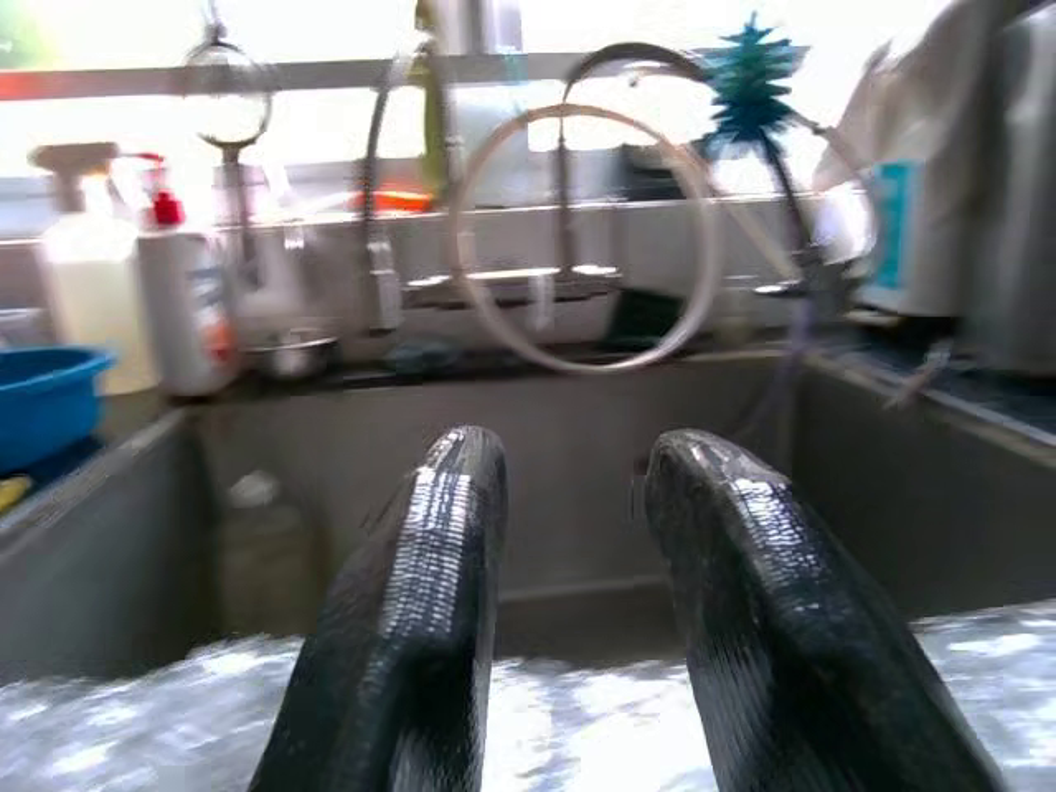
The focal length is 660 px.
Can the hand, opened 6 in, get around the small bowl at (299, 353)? Yep
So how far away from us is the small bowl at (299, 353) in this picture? Roughly 22.2 in from the viewpoint.
